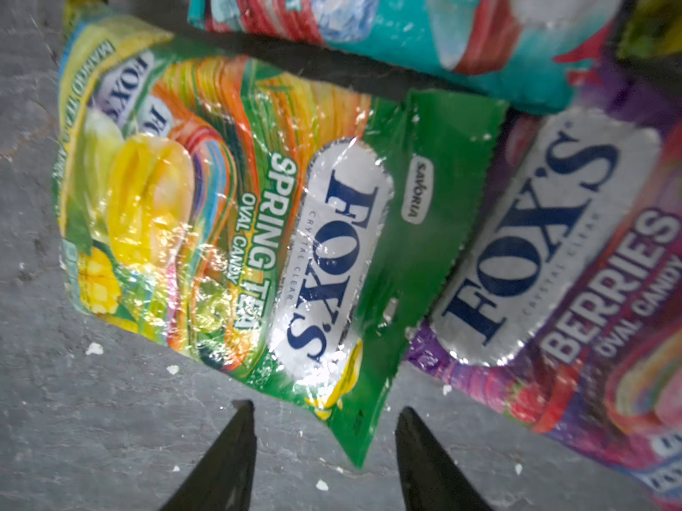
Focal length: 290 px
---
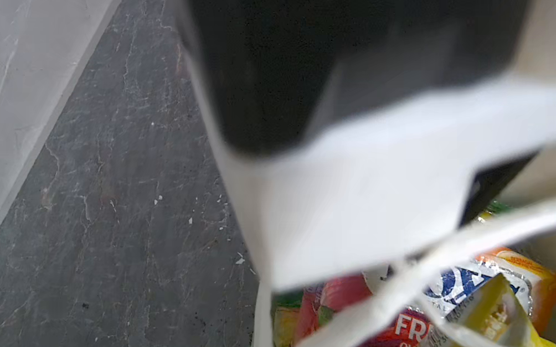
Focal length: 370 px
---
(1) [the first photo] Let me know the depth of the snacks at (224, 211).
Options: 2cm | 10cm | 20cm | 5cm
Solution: 10cm
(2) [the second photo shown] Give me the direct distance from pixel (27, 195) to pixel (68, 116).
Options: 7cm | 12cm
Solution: 12cm
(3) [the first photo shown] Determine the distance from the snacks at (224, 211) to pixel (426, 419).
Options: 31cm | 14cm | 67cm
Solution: 14cm
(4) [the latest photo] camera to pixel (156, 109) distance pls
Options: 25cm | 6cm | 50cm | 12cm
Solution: 50cm
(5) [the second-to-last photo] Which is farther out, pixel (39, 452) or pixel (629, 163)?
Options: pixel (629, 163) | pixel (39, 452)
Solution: pixel (39, 452)
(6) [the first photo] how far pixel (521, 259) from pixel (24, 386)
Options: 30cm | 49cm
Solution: 30cm
